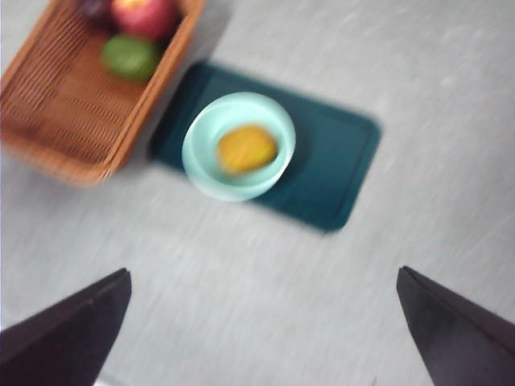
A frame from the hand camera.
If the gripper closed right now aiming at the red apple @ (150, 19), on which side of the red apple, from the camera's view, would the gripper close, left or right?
right
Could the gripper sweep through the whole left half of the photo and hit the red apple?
yes
